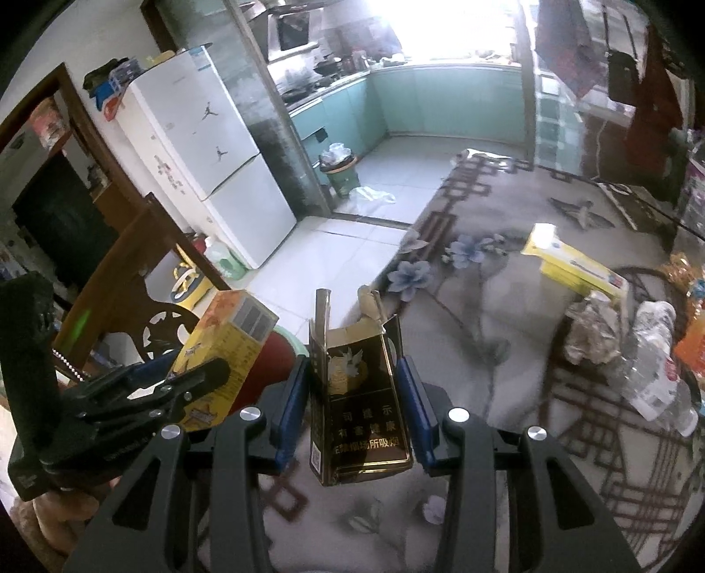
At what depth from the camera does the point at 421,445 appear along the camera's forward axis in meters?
0.07

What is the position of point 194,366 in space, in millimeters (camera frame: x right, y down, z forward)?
(-109, 48, 158)

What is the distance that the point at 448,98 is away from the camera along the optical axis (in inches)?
71.70

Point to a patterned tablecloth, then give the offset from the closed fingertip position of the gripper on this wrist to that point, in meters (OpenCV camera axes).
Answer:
[507, 309], offset (0.176, -0.022, 0.148)

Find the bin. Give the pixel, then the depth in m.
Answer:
(278, 357), 0.566 m

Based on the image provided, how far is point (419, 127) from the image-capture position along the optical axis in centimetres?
223.7

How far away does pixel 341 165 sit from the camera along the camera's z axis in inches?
67.65

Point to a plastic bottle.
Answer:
(657, 375)

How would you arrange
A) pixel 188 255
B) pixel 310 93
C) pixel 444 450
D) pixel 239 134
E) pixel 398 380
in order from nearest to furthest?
pixel 444 450 → pixel 398 380 → pixel 188 255 → pixel 239 134 → pixel 310 93

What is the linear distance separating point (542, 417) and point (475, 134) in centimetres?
257.3

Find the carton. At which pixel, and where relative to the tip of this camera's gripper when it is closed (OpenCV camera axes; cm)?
[225, 348], offset (-8.6, -0.2, 3.4)

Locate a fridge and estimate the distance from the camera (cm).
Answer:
(198,176), 116.6 cm

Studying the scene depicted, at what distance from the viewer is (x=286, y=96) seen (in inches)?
61.80

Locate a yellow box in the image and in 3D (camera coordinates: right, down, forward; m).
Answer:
[573,265], at (0.244, -0.035, 0.225)

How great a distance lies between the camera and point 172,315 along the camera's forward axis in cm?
49.2

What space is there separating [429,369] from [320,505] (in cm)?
18.2

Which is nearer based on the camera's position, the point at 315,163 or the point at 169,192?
the point at 169,192

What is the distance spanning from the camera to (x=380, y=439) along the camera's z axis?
96mm

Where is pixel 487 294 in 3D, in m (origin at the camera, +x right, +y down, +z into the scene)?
(0.160, -0.003, 0.297)

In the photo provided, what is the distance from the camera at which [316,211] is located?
1.86 m

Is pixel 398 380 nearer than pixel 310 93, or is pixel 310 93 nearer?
pixel 398 380

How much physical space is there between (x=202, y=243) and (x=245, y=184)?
518 mm

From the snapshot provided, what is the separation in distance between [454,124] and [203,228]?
2286mm
